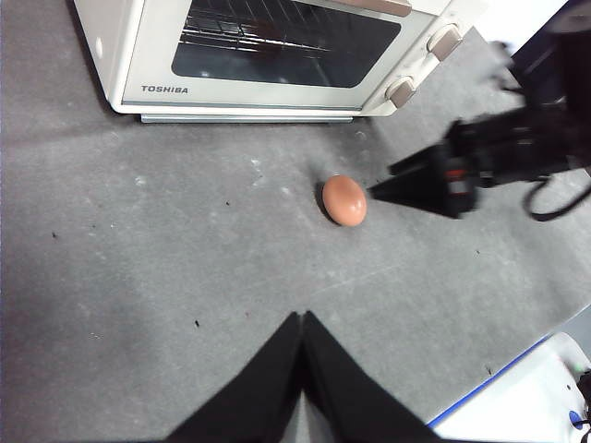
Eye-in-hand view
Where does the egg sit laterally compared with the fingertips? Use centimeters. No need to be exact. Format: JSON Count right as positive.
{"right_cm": 4}
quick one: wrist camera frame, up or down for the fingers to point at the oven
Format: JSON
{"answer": "up"}
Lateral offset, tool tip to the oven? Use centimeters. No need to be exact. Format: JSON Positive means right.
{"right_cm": -13}
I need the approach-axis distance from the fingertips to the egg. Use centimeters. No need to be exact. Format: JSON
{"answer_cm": 33}
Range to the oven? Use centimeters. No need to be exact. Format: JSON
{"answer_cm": 32}
